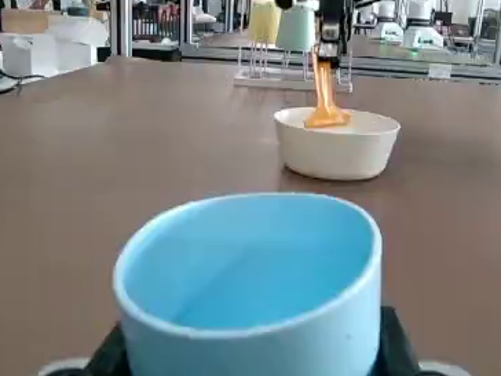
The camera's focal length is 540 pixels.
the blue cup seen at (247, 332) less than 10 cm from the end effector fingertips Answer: yes
